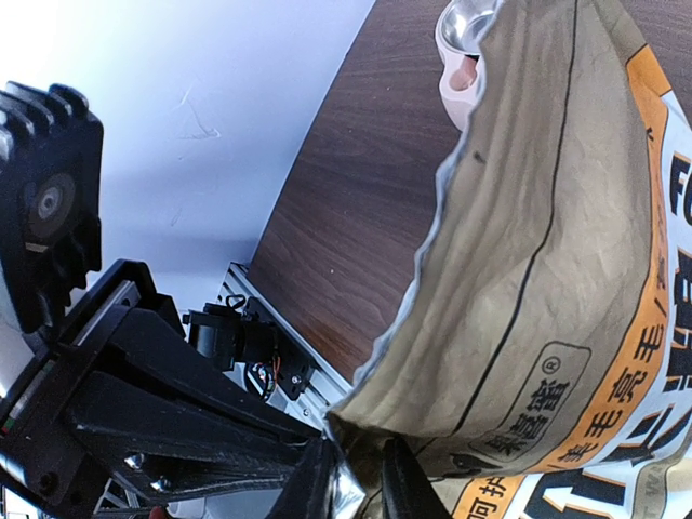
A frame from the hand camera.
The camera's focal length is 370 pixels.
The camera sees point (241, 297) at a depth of 0.63 meters.
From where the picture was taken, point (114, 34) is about 0.40 meters away.
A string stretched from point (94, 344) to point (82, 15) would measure 0.56 meters.
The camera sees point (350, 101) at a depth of 0.55 meters.
